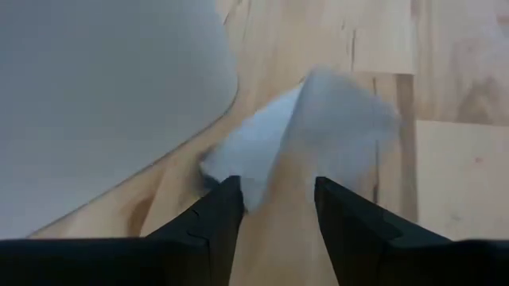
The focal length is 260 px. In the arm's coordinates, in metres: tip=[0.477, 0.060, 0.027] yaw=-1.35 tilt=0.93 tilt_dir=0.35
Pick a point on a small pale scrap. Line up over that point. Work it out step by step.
Small pale scrap: at (306, 130)
Going straight down, the gripper lands at: (284, 205)
Error right in the image: about 0.015 m
Error up in the image: about 0.041 m
Image right, in the arm's axes = (cos(yaw), sin(yaw)) = (cos(-1.35), sin(-1.35)) = (0.219, -0.976)
Image up, in the arm's axes = (-sin(yaw), cos(yaw)) = (0.976, 0.219)
Move = error right * image right + error up * image up = 0.015 * (0.219, -0.976) + 0.041 * (0.976, 0.219) = (0.043, -0.006) m
Target = tip + move = (0.477, 0.060) + (0.043, -0.006) = (0.520, 0.054) m
Length of the move = sqrt(0.043^2 + (-0.006)^2) = 0.043 m
Already lined up (within 0.02 m)? 0.043 >= 0.02, so no
